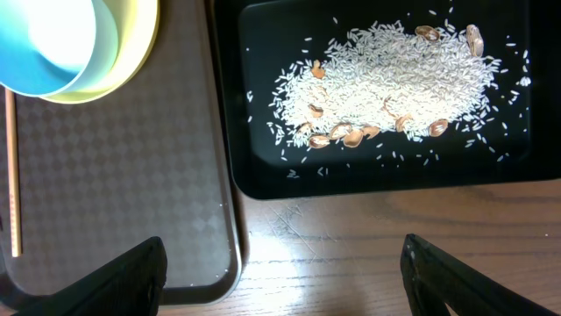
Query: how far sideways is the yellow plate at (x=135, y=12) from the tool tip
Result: left: 13.9 centimeters
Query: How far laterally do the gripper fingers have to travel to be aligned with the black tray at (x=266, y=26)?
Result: left: 1.3 centimeters
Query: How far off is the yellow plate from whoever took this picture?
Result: ~27.2 centimeters
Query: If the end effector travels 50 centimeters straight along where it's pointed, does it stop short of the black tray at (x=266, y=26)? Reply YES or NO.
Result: NO
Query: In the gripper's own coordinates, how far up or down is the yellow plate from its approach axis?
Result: up: 8.4 centimeters
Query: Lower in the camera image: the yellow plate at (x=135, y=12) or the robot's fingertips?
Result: the robot's fingertips
